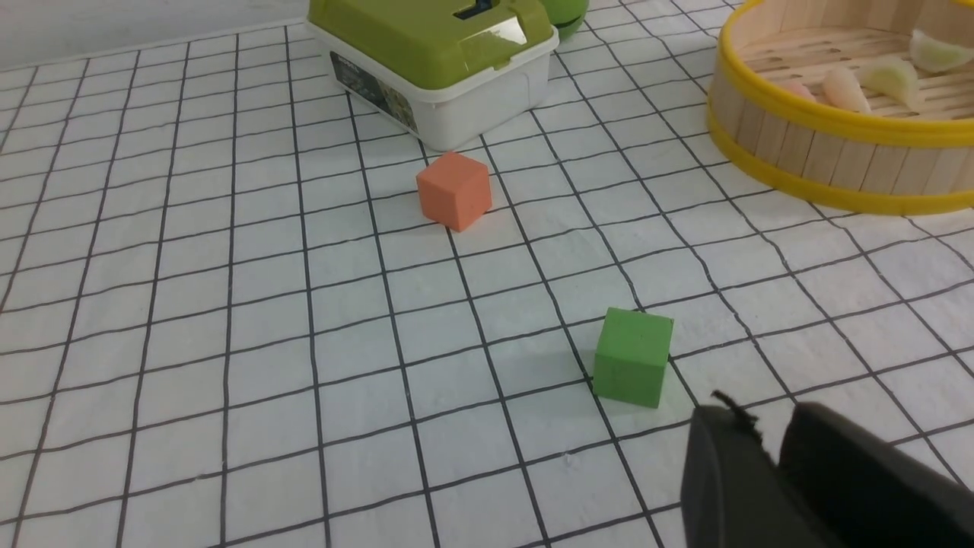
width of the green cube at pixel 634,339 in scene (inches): 1.3
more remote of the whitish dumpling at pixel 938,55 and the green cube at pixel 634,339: whitish dumpling
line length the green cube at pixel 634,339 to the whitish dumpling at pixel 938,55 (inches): 14.8
